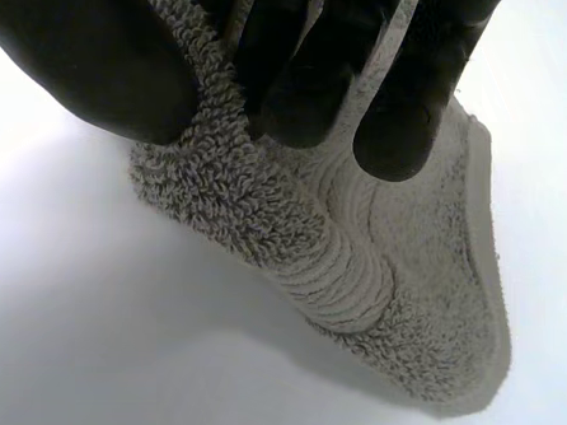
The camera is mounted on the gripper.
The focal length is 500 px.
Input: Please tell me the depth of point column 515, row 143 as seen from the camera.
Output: Roughly 14.2 in.
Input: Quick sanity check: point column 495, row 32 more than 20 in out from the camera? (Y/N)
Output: N.
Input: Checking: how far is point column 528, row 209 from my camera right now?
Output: Roughly 13.5 in.
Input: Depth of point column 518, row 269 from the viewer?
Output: Roughly 12.7 in.
